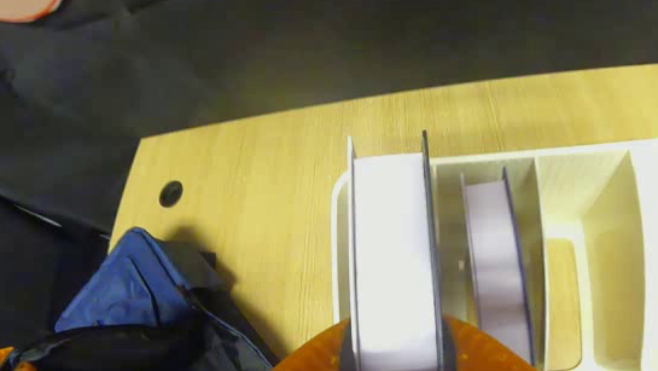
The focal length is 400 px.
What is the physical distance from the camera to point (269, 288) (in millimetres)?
502

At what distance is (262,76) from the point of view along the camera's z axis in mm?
510

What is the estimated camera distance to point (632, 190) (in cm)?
24.2

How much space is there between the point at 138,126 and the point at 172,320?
0.422 m

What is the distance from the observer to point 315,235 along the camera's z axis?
20.09 inches

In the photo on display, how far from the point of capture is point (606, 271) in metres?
0.310

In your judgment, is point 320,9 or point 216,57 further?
point 216,57

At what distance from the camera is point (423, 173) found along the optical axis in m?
0.140

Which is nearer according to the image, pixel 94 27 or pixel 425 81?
pixel 94 27

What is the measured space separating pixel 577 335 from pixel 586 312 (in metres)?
0.031

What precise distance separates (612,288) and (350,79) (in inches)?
17.12

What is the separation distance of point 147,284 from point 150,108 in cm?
33.0

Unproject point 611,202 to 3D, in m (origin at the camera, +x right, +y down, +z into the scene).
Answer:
(0.255, 0.023, 0.287)

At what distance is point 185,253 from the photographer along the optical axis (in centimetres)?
48.7

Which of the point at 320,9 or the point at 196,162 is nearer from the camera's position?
the point at 320,9

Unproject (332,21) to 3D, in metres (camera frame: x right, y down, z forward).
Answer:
(-0.001, -0.198, 0.383)

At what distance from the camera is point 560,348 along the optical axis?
1.097 ft

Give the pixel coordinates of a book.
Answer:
(395, 290)
